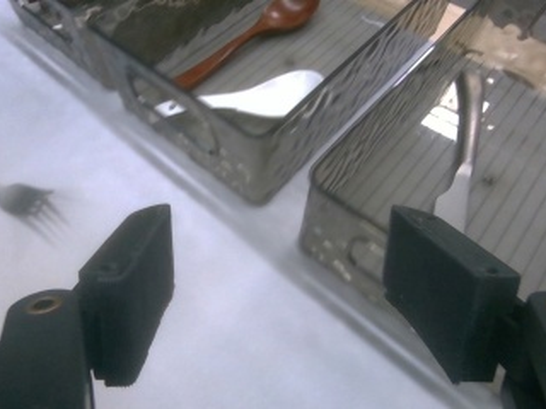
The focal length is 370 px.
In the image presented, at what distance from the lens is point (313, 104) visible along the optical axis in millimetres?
216

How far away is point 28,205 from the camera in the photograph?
9.83 inches

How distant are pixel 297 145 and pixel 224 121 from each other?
5.9cm

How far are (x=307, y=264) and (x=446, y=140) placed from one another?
150 mm

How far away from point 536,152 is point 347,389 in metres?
0.228

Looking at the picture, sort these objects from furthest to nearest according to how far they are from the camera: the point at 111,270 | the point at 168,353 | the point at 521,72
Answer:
the point at 521,72
the point at 168,353
the point at 111,270

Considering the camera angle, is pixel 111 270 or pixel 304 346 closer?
pixel 111 270

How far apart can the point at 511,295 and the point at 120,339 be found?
0.073 m

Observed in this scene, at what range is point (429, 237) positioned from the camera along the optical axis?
0.276ft

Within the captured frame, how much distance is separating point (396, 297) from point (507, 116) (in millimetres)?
277

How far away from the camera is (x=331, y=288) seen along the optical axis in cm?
23.3

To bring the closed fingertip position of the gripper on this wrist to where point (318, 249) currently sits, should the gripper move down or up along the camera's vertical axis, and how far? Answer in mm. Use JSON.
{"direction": "down", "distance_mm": 21}

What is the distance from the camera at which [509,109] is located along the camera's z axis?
12.25 inches

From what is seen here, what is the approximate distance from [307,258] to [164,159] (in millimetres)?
128

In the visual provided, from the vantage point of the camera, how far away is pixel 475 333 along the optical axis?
0.073 m

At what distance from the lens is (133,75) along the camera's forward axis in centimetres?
23.9

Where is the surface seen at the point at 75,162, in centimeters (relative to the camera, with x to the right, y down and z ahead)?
(-14.9, -3.2, 26.9)

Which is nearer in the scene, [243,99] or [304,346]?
[304,346]

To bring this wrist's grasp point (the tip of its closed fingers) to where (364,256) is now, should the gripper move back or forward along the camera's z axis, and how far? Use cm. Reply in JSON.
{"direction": "forward", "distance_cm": 8.4}

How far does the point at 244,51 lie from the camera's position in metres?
0.331

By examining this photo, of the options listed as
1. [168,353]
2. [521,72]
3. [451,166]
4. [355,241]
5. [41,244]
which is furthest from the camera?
[521,72]

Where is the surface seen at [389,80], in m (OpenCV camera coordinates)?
(0.099, -0.105, 0.323)

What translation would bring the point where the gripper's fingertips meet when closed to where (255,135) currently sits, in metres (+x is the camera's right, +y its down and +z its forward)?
(-0.010, -0.042, 0.079)

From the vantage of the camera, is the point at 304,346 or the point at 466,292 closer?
the point at 466,292

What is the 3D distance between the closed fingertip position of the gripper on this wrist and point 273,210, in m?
0.145

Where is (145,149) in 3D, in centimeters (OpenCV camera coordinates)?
(-9.8, -4.2, 27.8)

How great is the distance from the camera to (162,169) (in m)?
0.270
